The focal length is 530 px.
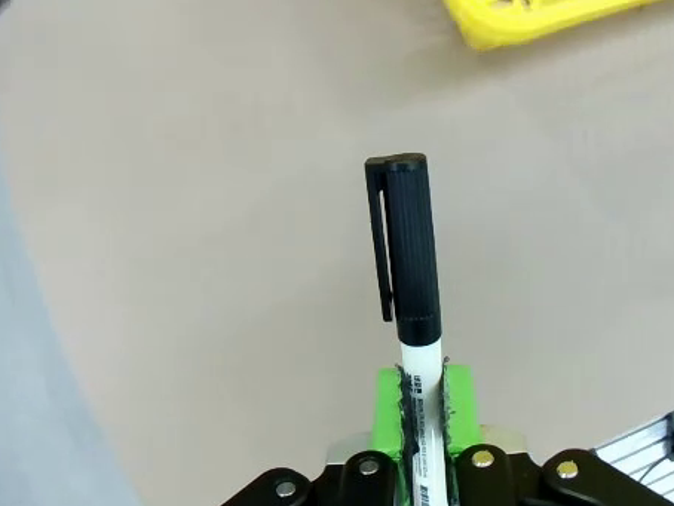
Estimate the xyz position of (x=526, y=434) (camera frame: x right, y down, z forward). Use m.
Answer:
(0.165, 0.161, 0.434)

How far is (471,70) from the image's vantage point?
401 mm

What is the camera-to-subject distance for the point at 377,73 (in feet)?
1.349

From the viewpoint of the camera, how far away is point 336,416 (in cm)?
45.3

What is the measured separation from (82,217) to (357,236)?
254 mm

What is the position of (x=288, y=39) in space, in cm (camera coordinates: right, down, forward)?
(-4.2, -17.5, 41.6)

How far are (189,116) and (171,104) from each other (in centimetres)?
2.1

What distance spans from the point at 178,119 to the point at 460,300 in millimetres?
281

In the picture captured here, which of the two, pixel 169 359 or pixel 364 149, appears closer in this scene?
pixel 364 149

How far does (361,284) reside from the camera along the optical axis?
0.434 m

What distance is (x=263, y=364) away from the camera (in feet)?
1.490

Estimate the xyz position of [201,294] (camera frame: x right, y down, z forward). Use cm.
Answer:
(-11.8, 3.5, 45.3)

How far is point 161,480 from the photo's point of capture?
0.485 metres

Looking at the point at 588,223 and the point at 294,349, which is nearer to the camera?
the point at 588,223

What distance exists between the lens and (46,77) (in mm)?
447

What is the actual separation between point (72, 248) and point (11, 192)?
9.4cm

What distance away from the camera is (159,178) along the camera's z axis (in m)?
0.444

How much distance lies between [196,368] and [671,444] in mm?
563

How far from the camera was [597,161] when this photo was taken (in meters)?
0.397

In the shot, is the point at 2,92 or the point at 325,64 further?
the point at 2,92

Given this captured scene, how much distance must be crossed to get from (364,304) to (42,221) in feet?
1.040
